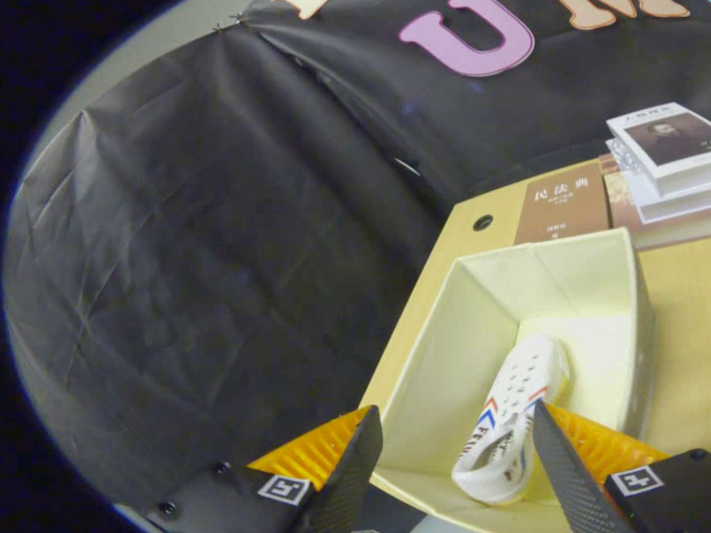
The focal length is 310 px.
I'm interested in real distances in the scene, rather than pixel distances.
Q: distance the spot at [541, 209] and the spot at [374, 277]
A: approx. 0.506 m
Q: Determine the additional camera distance of the spot at [374, 277] over the spot at [541, 209].
A: approx. 0.397 m
Q: What's the distance to the spot at [504, 141] from the camera position?
A: approx. 0.733 m
